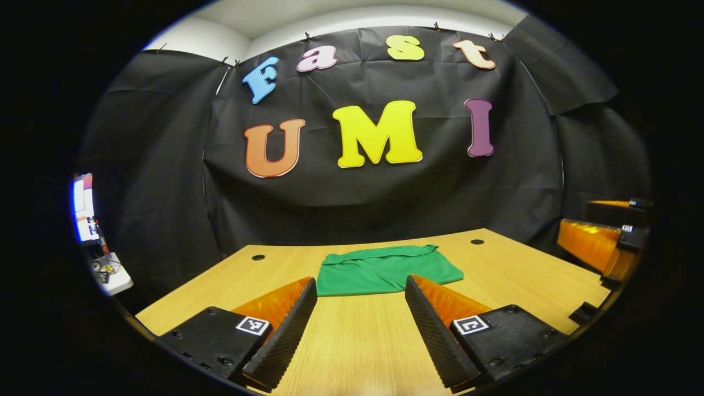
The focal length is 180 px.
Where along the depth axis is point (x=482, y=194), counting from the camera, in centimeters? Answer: 65.6 cm.
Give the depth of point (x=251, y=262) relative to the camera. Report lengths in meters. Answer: 0.514 m.
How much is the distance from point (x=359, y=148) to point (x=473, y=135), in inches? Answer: 20.0 in.
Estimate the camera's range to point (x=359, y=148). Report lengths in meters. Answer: 0.652 m.
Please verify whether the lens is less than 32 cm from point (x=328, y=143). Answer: Nope.
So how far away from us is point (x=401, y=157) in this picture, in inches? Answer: 25.1 in.
